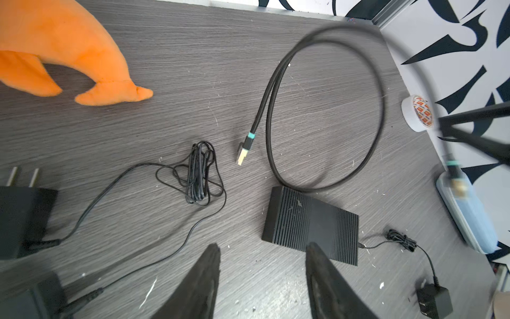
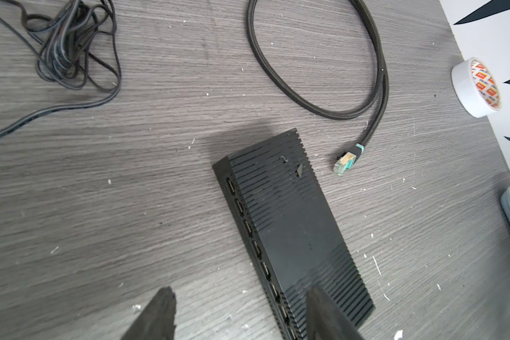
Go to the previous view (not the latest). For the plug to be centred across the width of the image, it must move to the left.
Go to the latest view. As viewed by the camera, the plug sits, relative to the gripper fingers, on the right.
